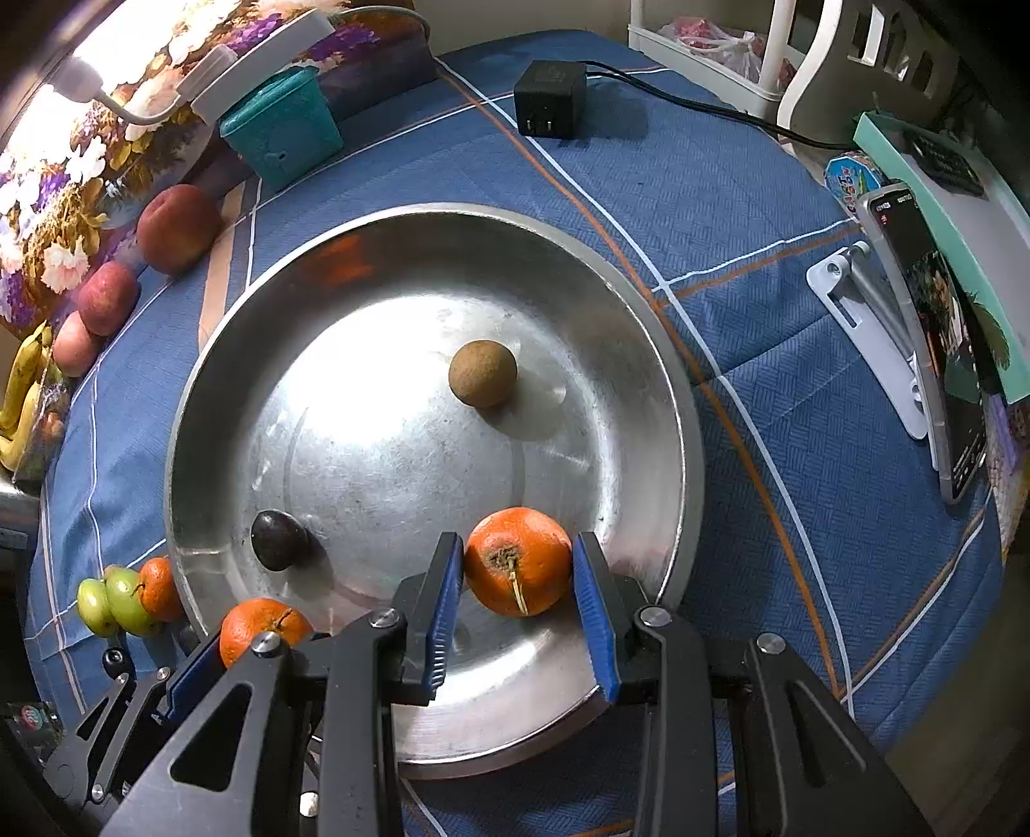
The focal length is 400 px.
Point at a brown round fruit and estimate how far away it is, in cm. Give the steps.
Pixel: (481, 376)
Edge pixels: (449, 374), (517, 374)
Size in pixels = 517 - 449 = 68 px
Actual size ≈ 2.5 cm
Depth = focal length * actual size / size in pixels = 400 * 2.5 / 68 = 14.7 cm
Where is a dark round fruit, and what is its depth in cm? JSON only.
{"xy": [280, 541], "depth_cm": 13.7}
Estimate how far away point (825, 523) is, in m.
0.13
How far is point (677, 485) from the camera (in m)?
0.11
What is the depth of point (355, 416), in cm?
16.5
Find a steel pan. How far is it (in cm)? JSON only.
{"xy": [320, 408], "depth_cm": 16.8}
